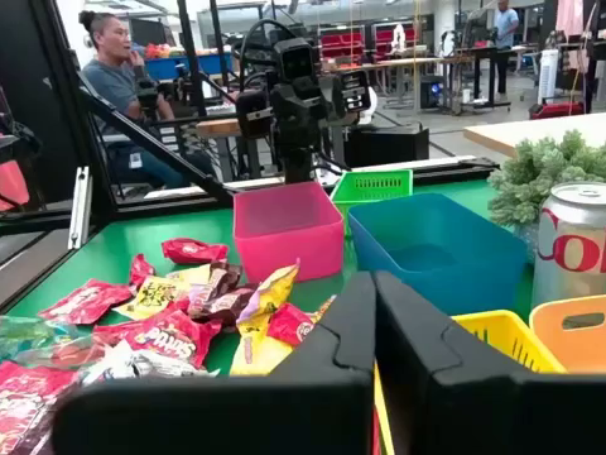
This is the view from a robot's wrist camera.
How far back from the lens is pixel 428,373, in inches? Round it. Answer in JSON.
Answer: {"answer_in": 2}
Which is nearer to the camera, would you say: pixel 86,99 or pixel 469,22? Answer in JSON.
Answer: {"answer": "pixel 86,99"}
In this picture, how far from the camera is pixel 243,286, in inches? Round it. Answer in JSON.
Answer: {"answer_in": 18}
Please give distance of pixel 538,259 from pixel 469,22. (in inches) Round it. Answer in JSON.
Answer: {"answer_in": 168}
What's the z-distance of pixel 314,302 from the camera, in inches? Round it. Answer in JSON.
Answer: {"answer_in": 18}
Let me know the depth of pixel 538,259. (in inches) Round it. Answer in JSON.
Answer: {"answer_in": 13}
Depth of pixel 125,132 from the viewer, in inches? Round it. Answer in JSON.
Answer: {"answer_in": 29}
